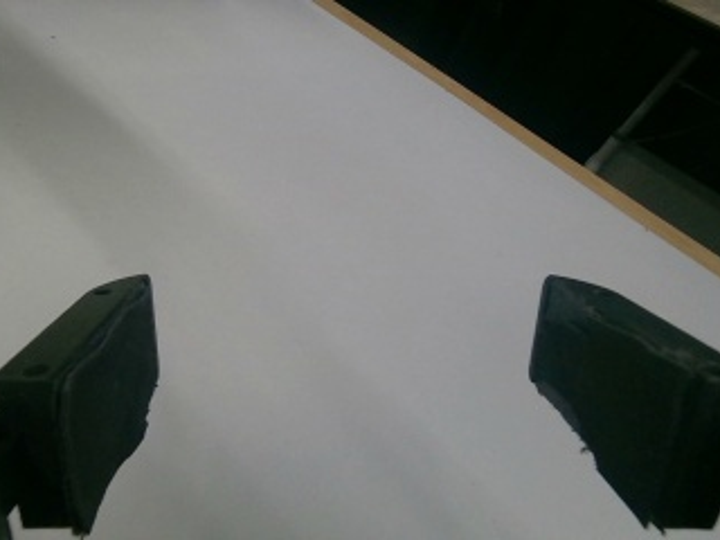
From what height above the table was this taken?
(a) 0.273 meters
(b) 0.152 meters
b
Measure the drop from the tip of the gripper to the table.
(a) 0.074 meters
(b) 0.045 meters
a
